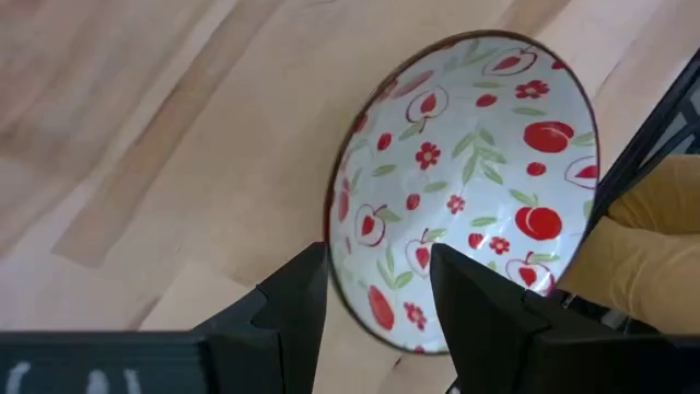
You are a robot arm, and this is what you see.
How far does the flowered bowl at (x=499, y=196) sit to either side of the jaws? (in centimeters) Roughly 5.5 cm right.
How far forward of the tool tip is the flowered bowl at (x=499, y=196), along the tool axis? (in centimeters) Approximately 5.3 cm.
